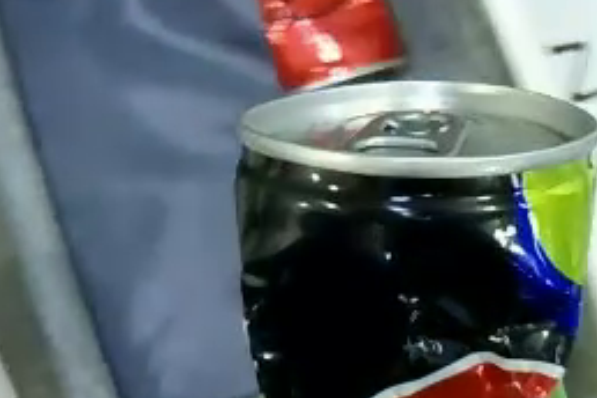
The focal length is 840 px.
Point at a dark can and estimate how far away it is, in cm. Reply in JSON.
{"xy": [417, 214], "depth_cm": 10.1}
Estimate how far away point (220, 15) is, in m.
0.364
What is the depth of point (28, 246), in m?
0.342
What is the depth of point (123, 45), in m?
0.362
